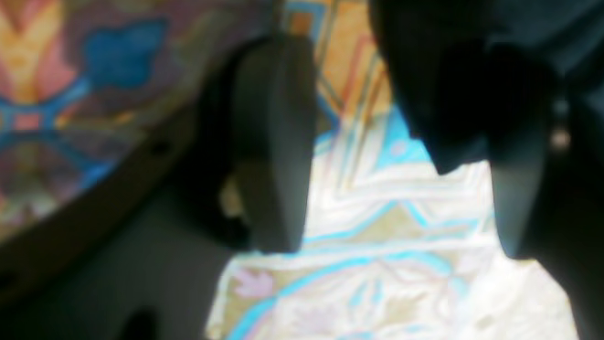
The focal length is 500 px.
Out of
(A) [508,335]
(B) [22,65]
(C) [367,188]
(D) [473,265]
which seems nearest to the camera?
(B) [22,65]

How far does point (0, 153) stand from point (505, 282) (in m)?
0.15

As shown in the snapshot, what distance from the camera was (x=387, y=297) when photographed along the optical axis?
15.9 cm

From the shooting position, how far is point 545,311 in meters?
0.18

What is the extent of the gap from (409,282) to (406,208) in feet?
0.10

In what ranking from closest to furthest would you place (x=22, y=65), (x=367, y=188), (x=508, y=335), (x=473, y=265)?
(x=22, y=65)
(x=367, y=188)
(x=473, y=265)
(x=508, y=335)

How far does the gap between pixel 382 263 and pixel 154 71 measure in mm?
84

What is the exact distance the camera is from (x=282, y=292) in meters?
0.15

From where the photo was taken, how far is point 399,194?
135mm

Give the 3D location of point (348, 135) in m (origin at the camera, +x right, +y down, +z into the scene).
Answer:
(0.011, -0.008, 0.115)

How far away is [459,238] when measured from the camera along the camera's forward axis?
150 millimetres

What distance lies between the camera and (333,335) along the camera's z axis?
6.46 inches

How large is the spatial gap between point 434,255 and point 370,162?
0.148ft

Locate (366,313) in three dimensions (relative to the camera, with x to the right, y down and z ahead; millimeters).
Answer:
(21, 44, 161)

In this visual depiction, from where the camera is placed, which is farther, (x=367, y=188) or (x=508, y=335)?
(x=508, y=335)

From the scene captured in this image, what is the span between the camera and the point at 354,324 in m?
0.16

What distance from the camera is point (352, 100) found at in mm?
106

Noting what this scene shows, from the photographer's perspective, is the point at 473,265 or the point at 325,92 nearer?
the point at 325,92

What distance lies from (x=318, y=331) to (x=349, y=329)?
0.034ft

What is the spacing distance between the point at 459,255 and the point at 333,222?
0.151ft

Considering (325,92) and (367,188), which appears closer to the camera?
(325,92)

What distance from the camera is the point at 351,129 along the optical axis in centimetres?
11.4

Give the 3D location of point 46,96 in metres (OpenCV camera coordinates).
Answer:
(-0.047, -0.014, 0.101)
